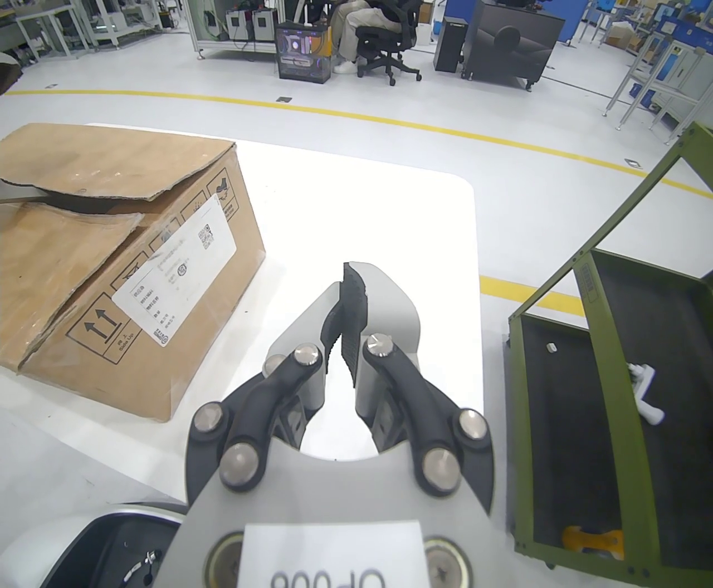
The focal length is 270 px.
Q1. how long is the white rectangular label seen at [175, 267]
(in inches)
A1. 5.0 inches

Q2. which one is more distant the green metal-framed cart seen at [604, 362] or the white rectangular label seen at [175, 267]
A2. the green metal-framed cart

